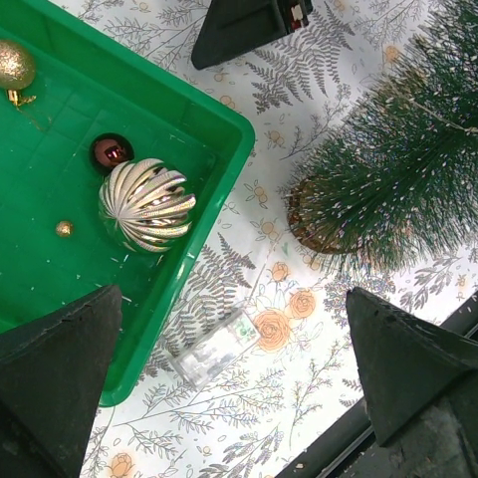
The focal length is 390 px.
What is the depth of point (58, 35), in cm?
30.3
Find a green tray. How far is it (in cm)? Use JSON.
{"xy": [1, 269], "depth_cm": 31.5}
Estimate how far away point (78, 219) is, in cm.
33.4
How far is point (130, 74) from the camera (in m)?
0.31
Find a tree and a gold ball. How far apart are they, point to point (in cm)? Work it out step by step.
Tree: at (441, 151), depth ≈ 20.6 cm
Gold ball: at (8, 62), depth ≈ 30.0 cm
Gap in the image plane ≈ 30.2 cm
Depth gap = 30.0 − 20.6 = 9.4 cm
Total distance = √(gap in the image plane² + depth gap²) = √(30.2² + 9.4²) = 31.6 cm
